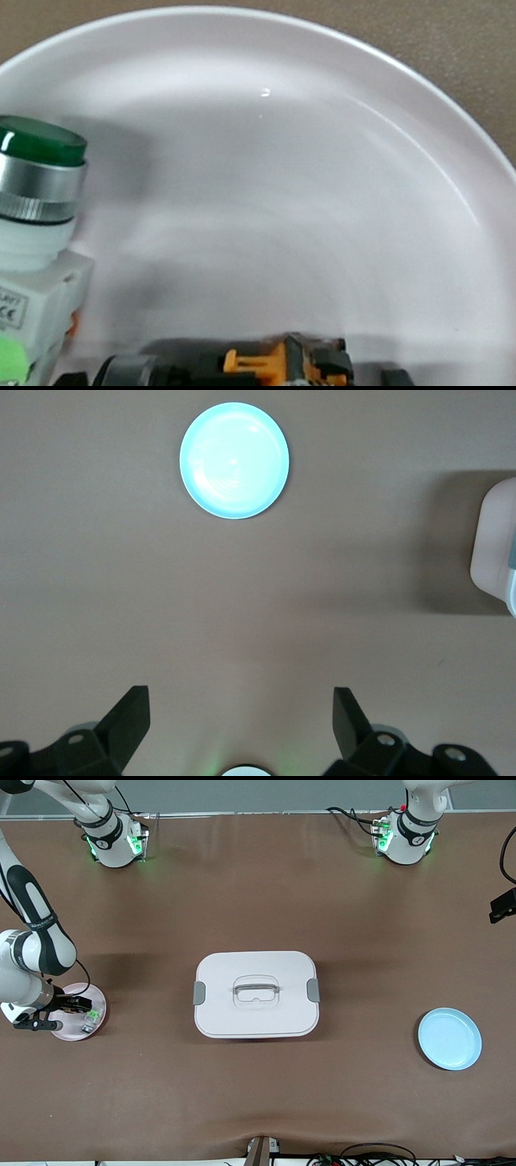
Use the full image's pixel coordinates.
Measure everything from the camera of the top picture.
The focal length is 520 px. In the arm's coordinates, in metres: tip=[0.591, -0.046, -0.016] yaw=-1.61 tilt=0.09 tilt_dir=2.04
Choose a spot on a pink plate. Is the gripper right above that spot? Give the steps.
Pink plate: at (400, 206)
Going straight down, the gripper lands at: (234, 382)
Offset right in the image: about 0.048 m
Offset up in the image: about 0.059 m
Image right, in the arm's axes = (cos(yaw), sin(yaw)) = (cos(-1.61), sin(-1.61)) = (-0.039, -0.999)
Image up, in the arm's axes = (-sin(yaw), cos(yaw)) = (0.999, -0.039)
Move = offset right * image right + offset up * image up = 0.048 * (-0.039, -0.999) + 0.059 * (0.999, -0.039) = (0.057, -0.050) m
Target = tip + move = (0.591, -0.046) + (0.057, -0.050) = (0.648, -0.096) m
Length of the move = sqrt(0.057^2 + (-0.050)^2) = 0.076 m
Lined up (within 0.02 m)? 0.076 >= 0.02, so no
